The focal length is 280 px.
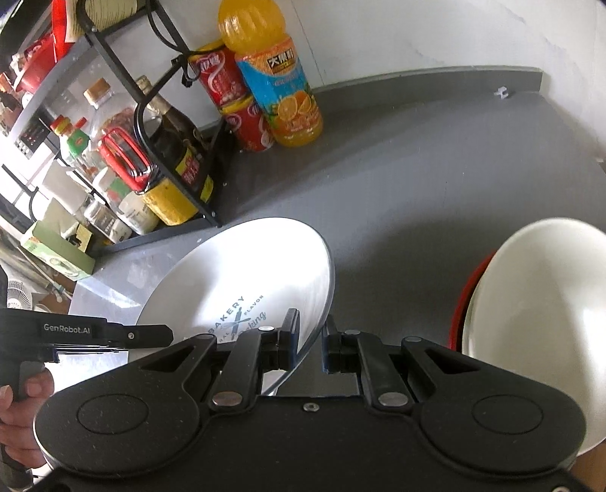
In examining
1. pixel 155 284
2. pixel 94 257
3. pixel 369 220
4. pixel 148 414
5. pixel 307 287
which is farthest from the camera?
pixel 94 257

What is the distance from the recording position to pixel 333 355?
0.309 ft

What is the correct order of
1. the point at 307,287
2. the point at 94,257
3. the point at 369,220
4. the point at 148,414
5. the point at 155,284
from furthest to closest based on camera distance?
the point at 94,257 → the point at 155,284 → the point at 369,220 → the point at 307,287 → the point at 148,414

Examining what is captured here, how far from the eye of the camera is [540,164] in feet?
0.905

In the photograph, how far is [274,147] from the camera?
444 mm

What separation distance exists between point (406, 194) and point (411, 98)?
215 mm

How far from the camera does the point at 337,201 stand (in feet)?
1.128

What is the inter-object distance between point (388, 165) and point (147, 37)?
0.431 m

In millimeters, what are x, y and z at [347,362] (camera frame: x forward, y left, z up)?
(95, -13, -40)

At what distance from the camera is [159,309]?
0.199m

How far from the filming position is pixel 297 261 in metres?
0.183

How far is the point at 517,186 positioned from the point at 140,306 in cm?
54.6

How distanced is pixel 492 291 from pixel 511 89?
0.463m

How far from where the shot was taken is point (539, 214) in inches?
9.74

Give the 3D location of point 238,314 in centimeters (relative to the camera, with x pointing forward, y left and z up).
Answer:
(18.8, 5.1, -4.4)

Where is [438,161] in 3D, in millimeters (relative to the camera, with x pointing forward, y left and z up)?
(329, -164, 118)

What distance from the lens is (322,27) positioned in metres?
0.322

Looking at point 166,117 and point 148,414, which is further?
point 166,117

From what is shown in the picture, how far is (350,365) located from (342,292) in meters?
0.189

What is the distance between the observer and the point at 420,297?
0.834 ft

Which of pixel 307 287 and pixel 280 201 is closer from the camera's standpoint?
pixel 307 287

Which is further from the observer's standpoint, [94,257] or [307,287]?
[94,257]

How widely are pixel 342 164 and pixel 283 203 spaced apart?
9.8 cm
